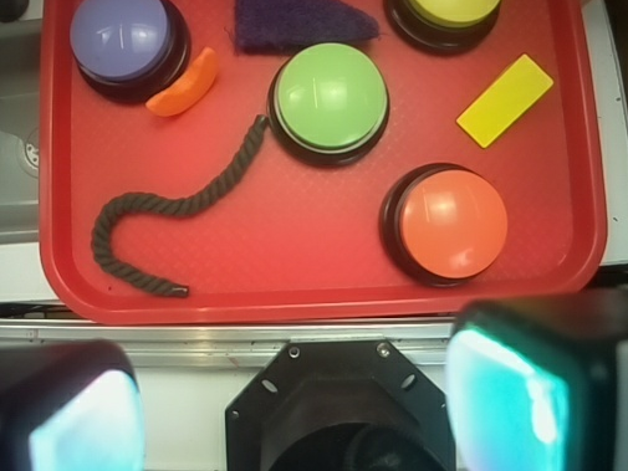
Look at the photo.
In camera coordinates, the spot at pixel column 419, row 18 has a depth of 290 mm.
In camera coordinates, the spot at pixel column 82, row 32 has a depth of 264 mm.
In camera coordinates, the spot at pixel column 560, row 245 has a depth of 311 mm.
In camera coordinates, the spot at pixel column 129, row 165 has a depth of 293 mm.
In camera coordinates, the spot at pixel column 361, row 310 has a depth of 289 mm.
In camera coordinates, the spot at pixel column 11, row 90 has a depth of 293 mm.
